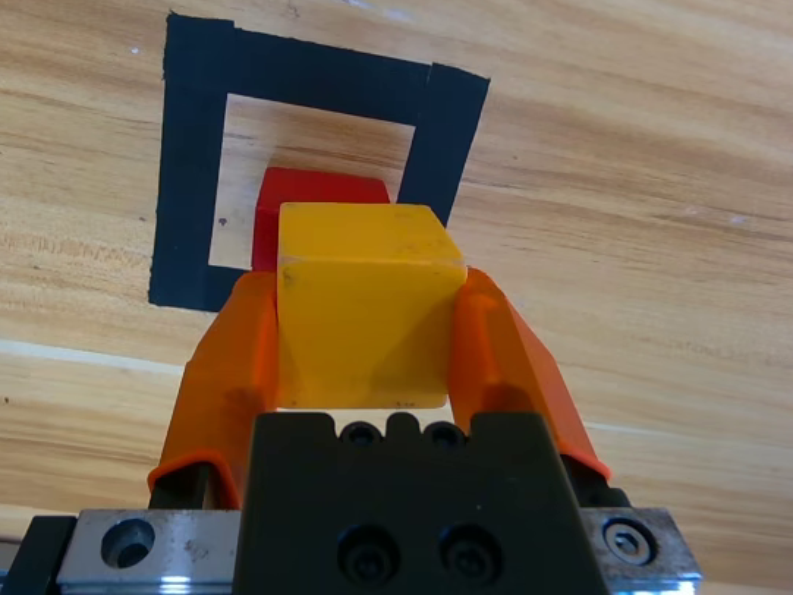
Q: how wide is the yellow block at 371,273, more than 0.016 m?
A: yes
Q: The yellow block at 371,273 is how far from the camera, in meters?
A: approx. 0.124 m
